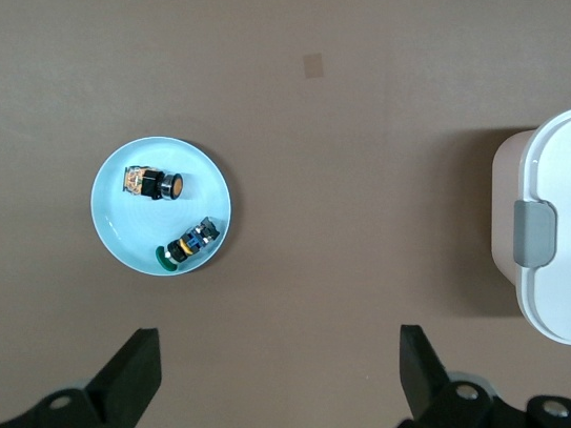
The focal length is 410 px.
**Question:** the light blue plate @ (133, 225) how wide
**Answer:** About 18.5 cm.

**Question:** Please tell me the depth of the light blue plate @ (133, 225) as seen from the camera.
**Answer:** It's about 55.2 cm away.

